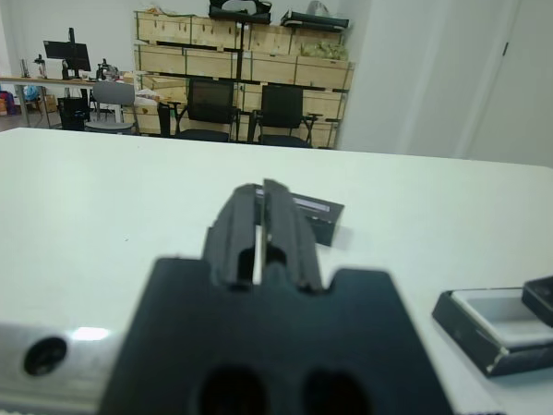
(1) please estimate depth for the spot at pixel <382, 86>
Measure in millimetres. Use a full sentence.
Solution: The spot at pixel <382, 86> sits 2618 millimetres from the camera.
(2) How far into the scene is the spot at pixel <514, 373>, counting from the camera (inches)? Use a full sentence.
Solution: The spot at pixel <514, 373> sits 6.2 inches from the camera.
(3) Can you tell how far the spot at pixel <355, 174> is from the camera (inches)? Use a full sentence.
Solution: Relative to the camera, the spot at pixel <355, 174> sits at a depth of 21.4 inches.
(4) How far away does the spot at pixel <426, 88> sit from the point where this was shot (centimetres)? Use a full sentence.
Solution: The spot at pixel <426, 88> is at a depth of 259.7 centimetres.
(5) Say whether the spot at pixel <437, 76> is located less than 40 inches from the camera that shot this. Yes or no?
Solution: No.
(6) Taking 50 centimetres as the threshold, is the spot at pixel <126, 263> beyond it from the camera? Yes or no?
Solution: No.
